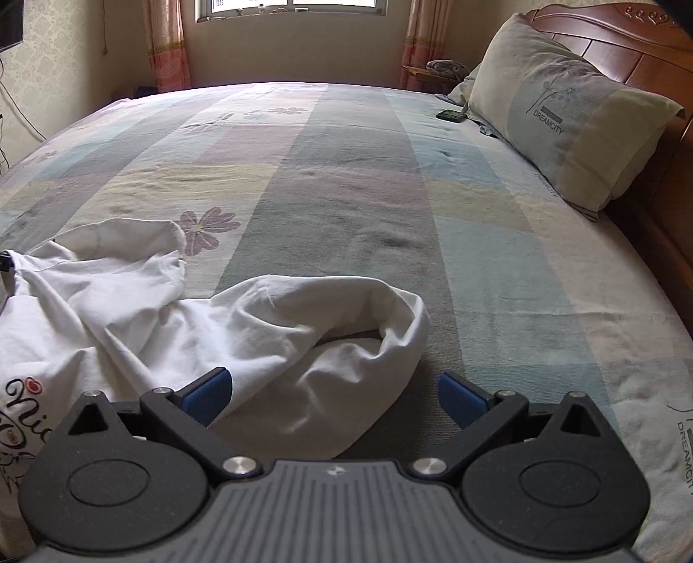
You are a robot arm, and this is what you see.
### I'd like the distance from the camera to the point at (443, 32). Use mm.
1546 mm.

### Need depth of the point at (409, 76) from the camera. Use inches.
71.1 in.

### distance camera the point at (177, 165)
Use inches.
20.5 in.

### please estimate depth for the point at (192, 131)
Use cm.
65.9 cm.

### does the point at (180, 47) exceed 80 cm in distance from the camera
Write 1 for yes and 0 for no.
1

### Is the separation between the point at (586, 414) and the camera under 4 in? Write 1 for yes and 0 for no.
1

